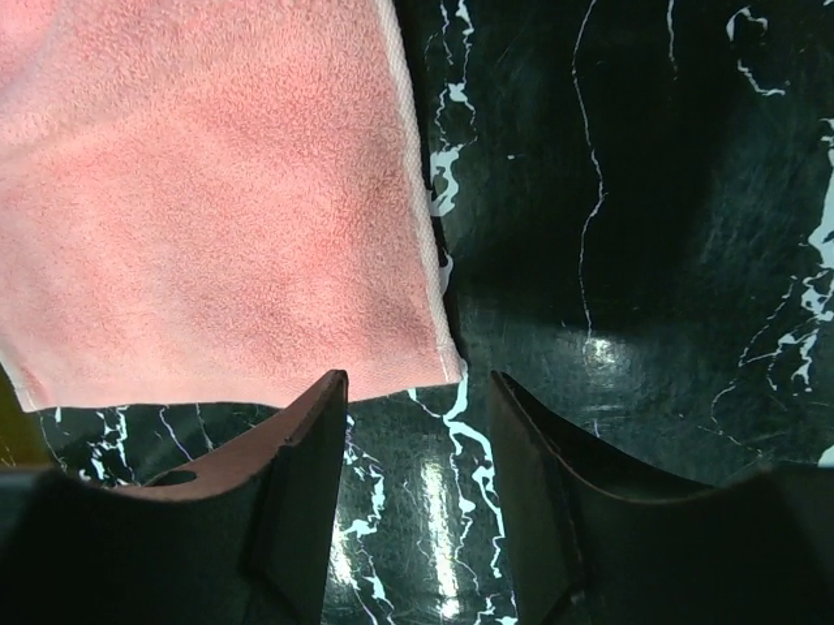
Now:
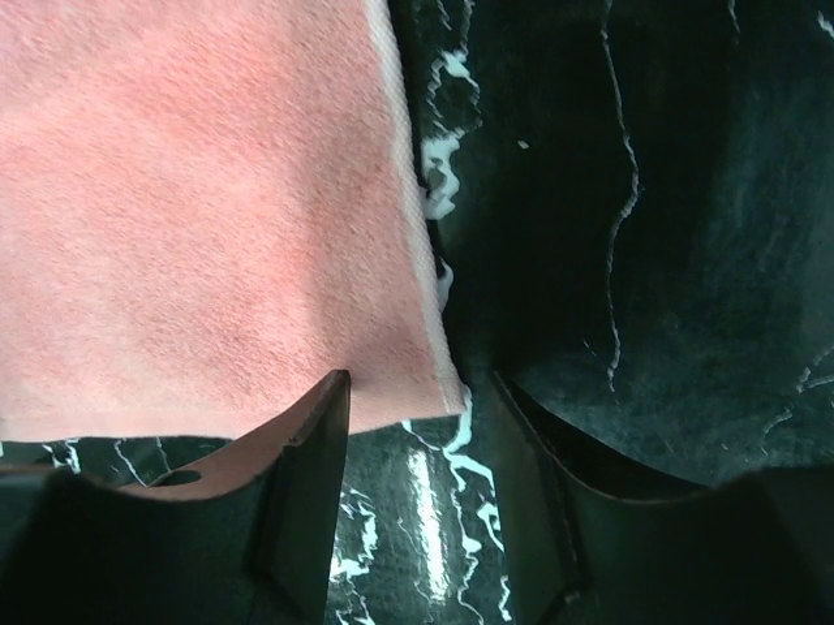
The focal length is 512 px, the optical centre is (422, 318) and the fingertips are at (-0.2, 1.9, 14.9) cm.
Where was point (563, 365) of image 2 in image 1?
[544, 341]
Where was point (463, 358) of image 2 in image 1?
[460, 334]
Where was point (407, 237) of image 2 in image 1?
[415, 230]
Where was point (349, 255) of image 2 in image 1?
[368, 245]
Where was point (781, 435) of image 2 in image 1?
[727, 404]
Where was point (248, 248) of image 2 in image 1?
[285, 237]
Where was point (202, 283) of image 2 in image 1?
[245, 266]
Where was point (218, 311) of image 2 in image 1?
[257, 291]
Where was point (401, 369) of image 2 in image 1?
[408, 342]
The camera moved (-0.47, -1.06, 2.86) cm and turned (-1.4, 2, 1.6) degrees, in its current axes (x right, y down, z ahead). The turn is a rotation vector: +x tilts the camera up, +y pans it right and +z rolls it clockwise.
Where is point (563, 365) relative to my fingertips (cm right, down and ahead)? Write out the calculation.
Match in image 1: (544, 341)
Lens distortion: small
Without the rotation = (544, 341) rotated by (1.4, -2, -1.6) degrees = (526, 325)
Parallax in y = 325 - 365 = -40 px
Pixels from centre = 325 - 318 = 7 px
Depth = (focal length * move down - pixels from centre * move ahead) / parallax = (512 * (-1.06) - 7 * 2.86) / (-40) = (-542.72 - 20.02) / (-40) = -562.74 / (-40) = 14.1 cm
Right of the camera = (x - centre x) * depth / focal length = (563 - 422) * 14.1 / 512 = 3.9 cm
Down from the camera = (y - centre y) * depth / focal length = (365 - 318) * 14.1 / 512 = 1.3 cm
Offset = (right, down, depth) - fingertips = (3.9, 1.3, 14.1) - (-0.2, 1.9, 14.9) = (4.1, -0.6, -0.8) cm
If I closed now, would that point be between the fingertips? maybe
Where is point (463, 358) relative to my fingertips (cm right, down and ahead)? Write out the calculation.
Match in image 1: (460, 334)
Lens distortion: small
Without the rotation = (460, 334) rotated by (1.4, -2, -1.6) degrees = (442, 321)
Parallax in y = 321 - 358 = -37 px
Pixels from centre = 321 - 318 = 3 px
Depth = (focal length * move down - pixels from centre * move ahead) / parallax = (512 * (-1.06) - 3 * 2.86) / (-37) = (-542.72 - 8.58) / (-37) = -551.3 / (-37) = 14.9 cm
Right of the camera = (x - centre x) * depth / focal length = (463 - 422) * 14.9 / 512 = 1.2 cm
Down from the camera = (y - centre y) * depth / focal length = (358 - 318) * 14.9 / 512 = 1.2 cm
Offset = (right, down, depth) - fingertips = (1.2, 1.2, 14.9) - (-0.2, 1.9, 14.9) = (1.4, -0.7, 0.0) cm
If I closed now, would that point be between the fingertips? maybe
